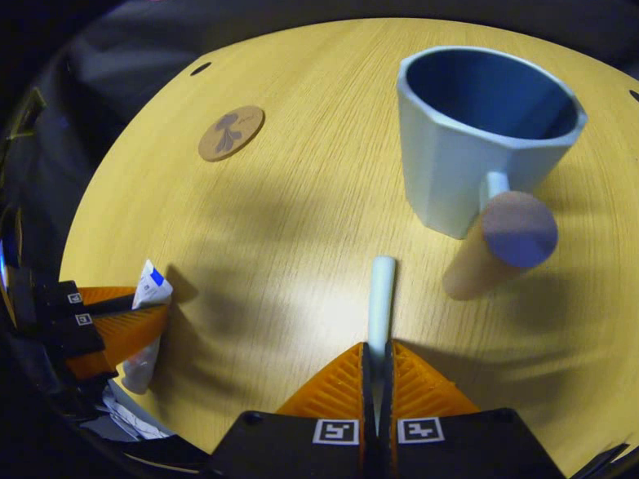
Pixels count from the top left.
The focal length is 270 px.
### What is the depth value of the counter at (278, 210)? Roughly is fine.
199 mm

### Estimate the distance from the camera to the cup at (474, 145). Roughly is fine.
65 mm

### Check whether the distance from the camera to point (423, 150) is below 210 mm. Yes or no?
Yes

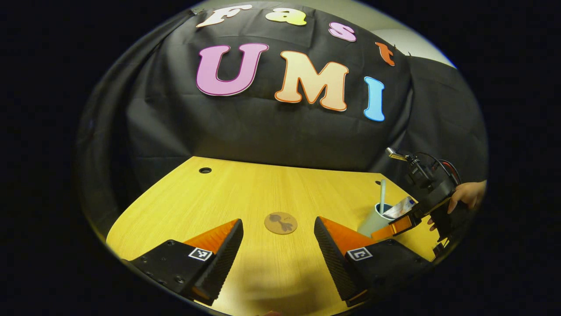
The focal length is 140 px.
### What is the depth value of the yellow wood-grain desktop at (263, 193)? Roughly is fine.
432 mm

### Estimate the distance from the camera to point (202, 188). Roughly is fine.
391 mm

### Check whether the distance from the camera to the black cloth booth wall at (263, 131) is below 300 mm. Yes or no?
No

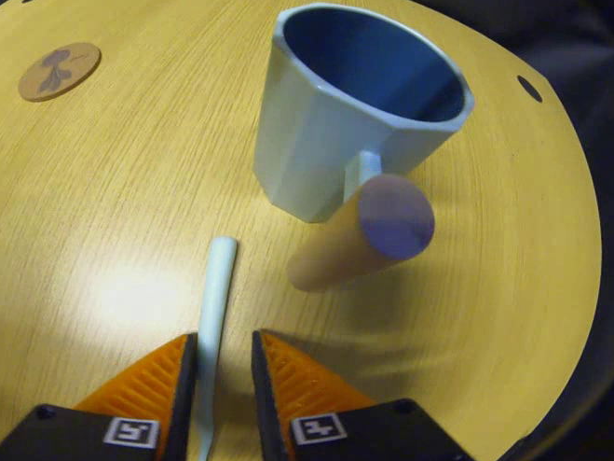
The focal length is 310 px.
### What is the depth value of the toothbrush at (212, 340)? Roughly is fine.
136 mm

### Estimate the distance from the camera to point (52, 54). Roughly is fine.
158 mm

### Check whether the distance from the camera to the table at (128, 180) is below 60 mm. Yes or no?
No

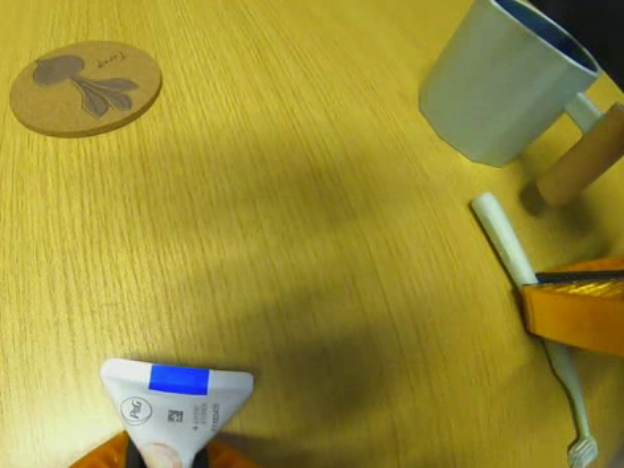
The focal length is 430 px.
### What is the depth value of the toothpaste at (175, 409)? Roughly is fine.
119 mm

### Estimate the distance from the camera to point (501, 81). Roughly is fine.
191 mm

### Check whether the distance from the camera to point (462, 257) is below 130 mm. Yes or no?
No

